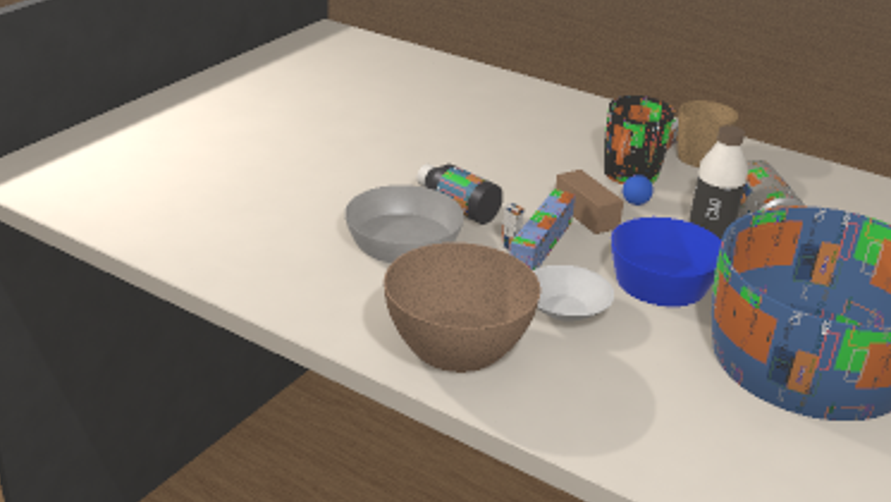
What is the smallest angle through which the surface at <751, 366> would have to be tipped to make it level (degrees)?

80

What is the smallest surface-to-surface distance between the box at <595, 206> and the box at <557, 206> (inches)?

0.4

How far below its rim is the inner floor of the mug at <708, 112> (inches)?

2.6

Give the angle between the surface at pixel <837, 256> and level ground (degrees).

85

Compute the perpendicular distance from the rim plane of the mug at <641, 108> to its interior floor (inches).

3.8

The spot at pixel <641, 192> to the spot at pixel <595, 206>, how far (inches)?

3.7

